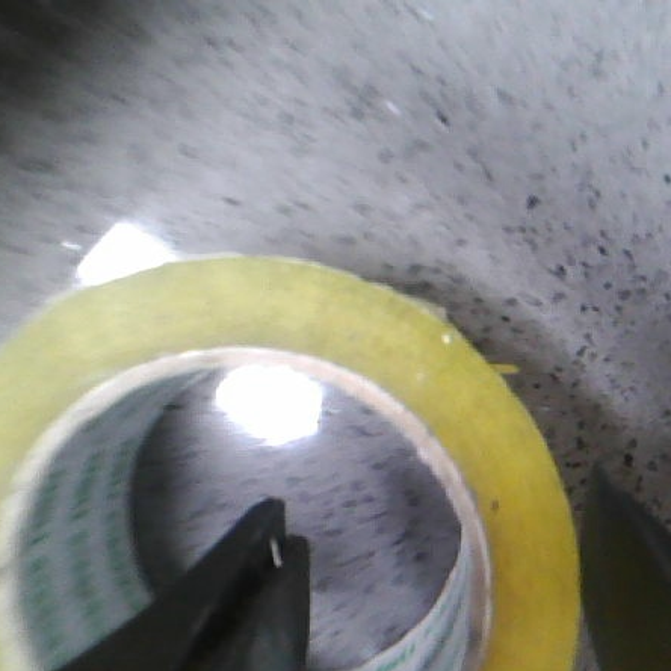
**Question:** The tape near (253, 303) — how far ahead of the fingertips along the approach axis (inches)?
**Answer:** About 0.5 in

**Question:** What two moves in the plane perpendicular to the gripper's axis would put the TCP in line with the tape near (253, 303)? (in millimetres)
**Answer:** 30 mm to the left, 36 mm up

